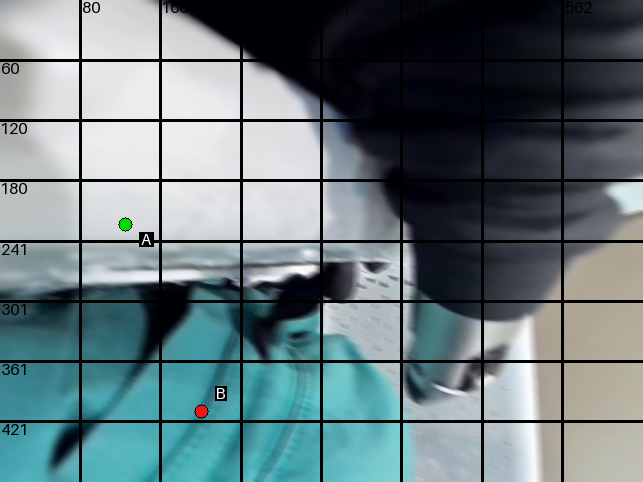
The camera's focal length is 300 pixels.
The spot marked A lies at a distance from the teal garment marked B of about 5.2 cm.
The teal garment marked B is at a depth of 8.2 cm.
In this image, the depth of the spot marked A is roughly 6.4 cm.
